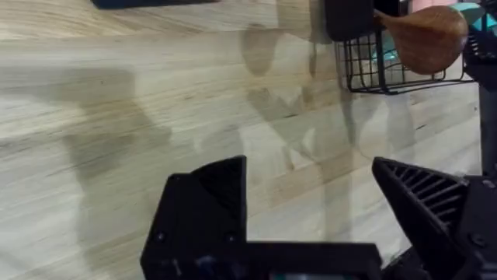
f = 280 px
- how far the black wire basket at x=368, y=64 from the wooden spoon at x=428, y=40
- about 28.9cm
